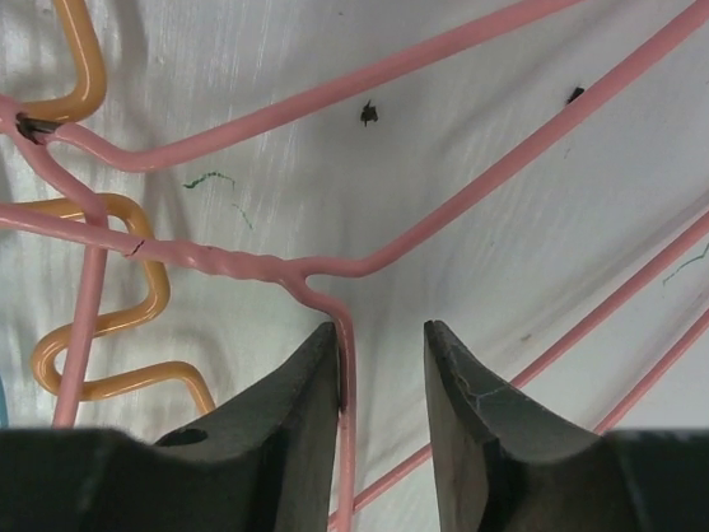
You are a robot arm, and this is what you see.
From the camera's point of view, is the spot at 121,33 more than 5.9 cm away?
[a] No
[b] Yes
b
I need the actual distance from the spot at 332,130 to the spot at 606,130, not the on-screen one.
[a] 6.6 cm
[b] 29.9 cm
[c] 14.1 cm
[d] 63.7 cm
a
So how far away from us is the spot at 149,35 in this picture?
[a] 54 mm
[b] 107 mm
b
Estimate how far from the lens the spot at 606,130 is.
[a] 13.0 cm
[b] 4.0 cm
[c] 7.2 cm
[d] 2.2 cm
a
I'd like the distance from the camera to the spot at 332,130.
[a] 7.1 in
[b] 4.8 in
b
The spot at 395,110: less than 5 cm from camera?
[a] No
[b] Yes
a
